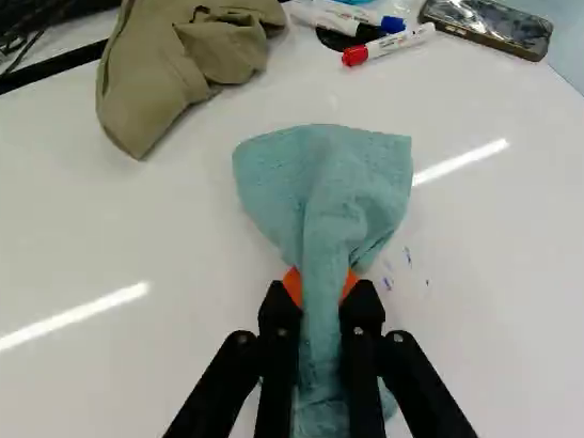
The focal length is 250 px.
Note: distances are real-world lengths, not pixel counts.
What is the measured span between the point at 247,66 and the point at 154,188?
0.537 ft

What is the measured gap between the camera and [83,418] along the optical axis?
0.600 feet

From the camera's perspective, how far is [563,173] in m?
0.219

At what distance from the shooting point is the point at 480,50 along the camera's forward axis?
11.68 inches

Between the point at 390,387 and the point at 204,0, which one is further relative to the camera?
the point at 204,0

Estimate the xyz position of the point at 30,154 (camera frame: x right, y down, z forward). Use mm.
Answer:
(-275, -68, 292)

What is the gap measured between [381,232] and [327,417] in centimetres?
10.1

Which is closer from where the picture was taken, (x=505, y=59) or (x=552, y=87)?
(x=552, y=87)

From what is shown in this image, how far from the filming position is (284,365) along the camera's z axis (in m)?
0.105

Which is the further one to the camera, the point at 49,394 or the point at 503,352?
the point at 49,394

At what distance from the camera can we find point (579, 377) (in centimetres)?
15.4

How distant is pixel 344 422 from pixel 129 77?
0.348 metres

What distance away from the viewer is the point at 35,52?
36.2 cm

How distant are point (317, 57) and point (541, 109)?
0.858 feet

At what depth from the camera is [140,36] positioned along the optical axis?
12.42 inches

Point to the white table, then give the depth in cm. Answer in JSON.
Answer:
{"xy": [513, 316], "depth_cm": 17.6}

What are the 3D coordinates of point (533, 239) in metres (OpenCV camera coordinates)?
(0.210, 0.018, 0.198)

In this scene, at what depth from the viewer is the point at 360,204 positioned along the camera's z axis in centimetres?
14.7
